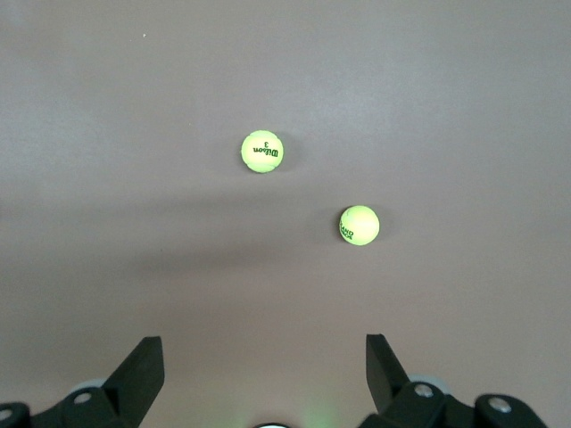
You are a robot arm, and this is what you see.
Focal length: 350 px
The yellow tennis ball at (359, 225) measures 6.5 centimetres across.
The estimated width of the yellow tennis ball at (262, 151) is 6.6 centimetres.
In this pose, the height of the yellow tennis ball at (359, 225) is 6.3 centimetres.
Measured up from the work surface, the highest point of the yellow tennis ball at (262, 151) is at 6.5 centimetres.
